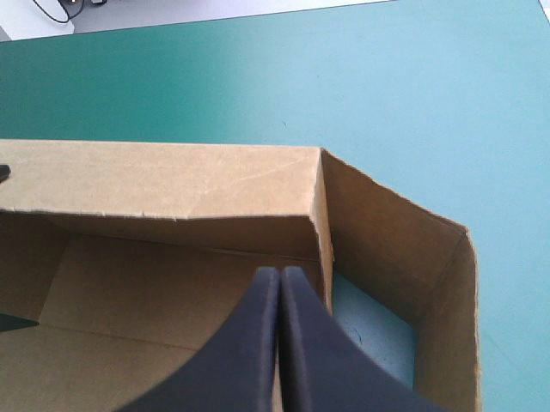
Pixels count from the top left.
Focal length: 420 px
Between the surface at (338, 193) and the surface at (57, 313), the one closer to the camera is the surface at (338, 193).
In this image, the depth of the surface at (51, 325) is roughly 16.7 in.
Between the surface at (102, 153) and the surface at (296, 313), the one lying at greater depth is the surface at (102, 153).
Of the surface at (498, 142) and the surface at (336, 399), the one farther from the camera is the surface at (498, 142).
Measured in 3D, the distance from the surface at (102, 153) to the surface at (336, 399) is 10.0 in.
